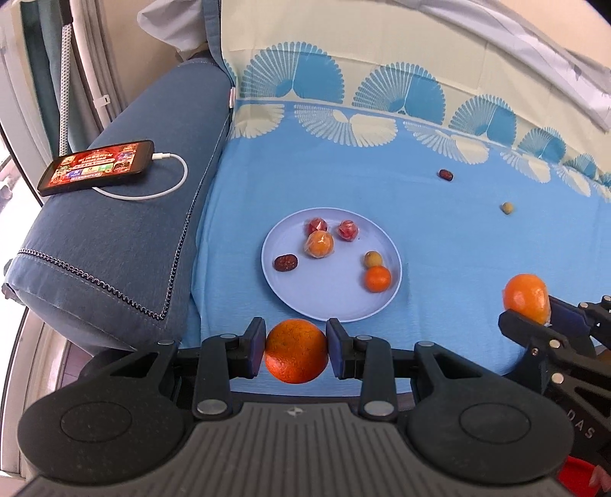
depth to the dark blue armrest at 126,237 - 26.5 centimetres
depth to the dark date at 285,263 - 39.1 centimetres
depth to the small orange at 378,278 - 37.6 centimetres
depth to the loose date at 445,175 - 55.8 centimetres
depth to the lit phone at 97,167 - 27.3 centimetres
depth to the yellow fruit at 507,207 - 51.3 centimetres
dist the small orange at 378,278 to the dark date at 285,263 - 12.9 centimetres
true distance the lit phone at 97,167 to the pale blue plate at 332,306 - 35.5 centimetres
